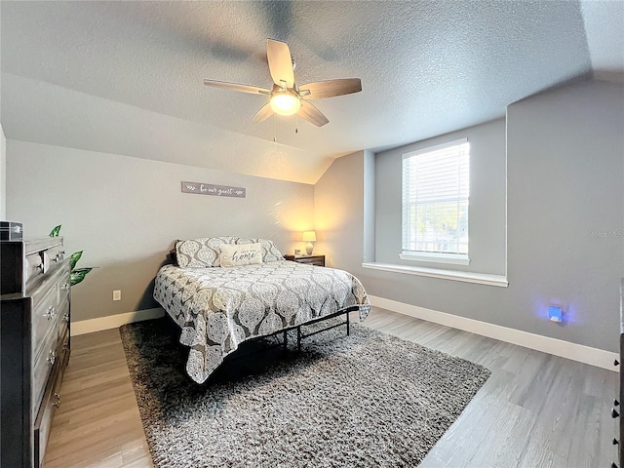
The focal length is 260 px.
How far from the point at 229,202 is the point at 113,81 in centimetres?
204

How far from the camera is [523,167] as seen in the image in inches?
103

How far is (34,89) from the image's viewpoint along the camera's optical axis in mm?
2189

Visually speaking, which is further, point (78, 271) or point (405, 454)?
point (78, 271)

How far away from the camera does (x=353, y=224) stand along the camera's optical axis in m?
4.30

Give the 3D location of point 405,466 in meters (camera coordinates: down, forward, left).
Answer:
(1.13, 1.26, -0.45)

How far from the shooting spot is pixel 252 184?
166 inches

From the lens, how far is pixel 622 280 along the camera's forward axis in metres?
1.53

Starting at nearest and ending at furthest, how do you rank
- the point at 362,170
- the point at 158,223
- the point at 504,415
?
the point at 504,415 < the point at 158,223 < the point at 362,170

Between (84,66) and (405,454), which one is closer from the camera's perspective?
(405,454)

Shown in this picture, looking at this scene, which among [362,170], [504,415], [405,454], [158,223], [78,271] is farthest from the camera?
[362,170]

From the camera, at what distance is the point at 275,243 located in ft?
14.8

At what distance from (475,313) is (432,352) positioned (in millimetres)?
901

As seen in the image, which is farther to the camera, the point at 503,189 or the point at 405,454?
the point at 503,189

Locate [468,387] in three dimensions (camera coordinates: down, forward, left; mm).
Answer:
(1109, 1877, -1130)

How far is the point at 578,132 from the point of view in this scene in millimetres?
2295

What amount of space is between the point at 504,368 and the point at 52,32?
4025 millimetres

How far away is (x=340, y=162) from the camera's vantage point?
14.8 feet

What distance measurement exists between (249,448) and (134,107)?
10.1 feet

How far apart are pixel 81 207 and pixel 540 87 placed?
15.7 ft

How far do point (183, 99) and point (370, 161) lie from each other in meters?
2.81

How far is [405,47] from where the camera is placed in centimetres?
179

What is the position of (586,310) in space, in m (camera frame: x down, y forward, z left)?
(0.67, 2.27, -2.39)
